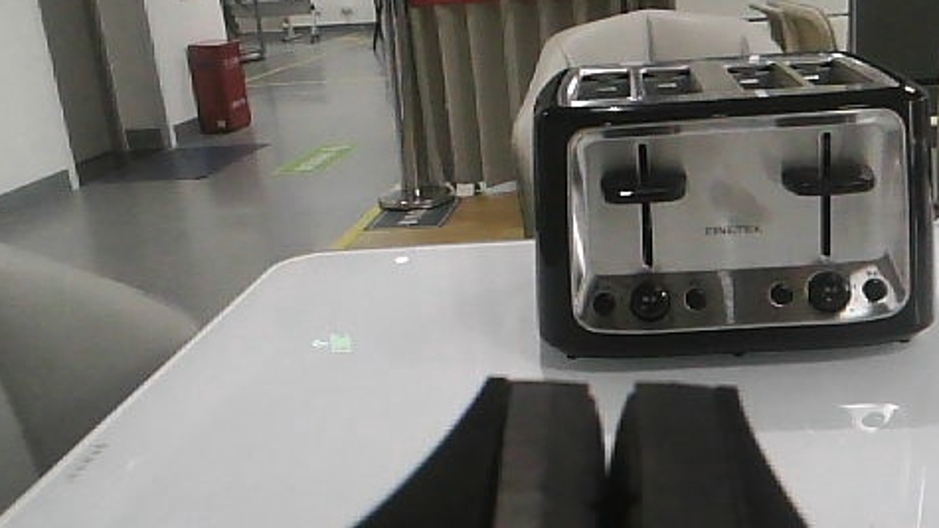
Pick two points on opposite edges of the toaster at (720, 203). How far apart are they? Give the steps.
Physical size ≈ 25.5 cm
Edges: (536, 211), (929, 196)
Apparent size = √((929 − 536)² + (211 − 196)²) = 393 px
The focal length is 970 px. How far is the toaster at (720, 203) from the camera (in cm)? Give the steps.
Depth = focal length × physical size ÷ apparent size = 970 × 25.5 ÷ 393 = 62.9 cm
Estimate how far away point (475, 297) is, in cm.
81.0
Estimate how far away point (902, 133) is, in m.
0.615
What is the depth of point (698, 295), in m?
0.634
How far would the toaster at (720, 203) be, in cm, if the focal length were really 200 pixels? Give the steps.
Depth = focal length × physical size ÷ apparent size = 200 × 25.5 ÷ 393 = 13.0 cm
